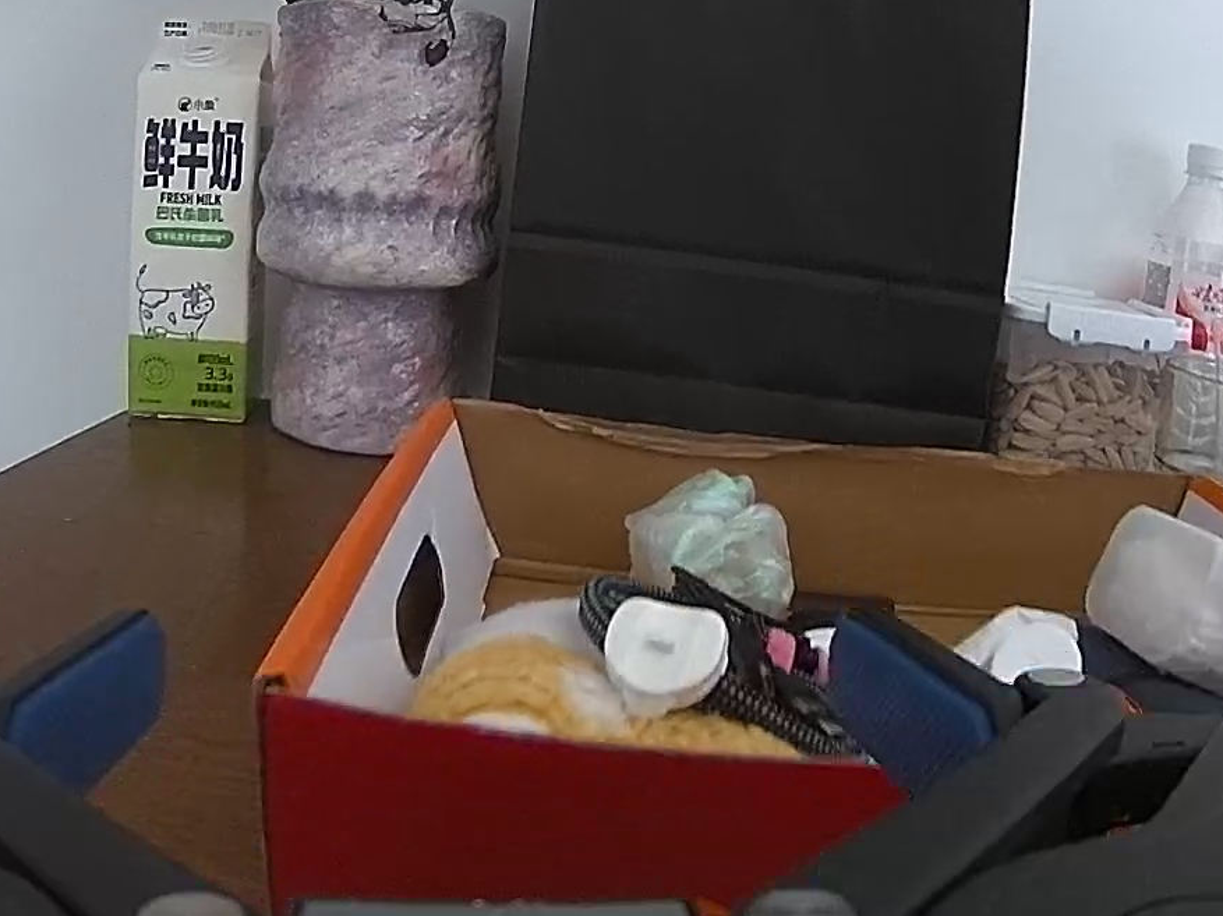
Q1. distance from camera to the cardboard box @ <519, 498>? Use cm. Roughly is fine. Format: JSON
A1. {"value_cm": 41}

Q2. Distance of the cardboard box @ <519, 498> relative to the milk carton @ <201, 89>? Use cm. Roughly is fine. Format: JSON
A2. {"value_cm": 31}

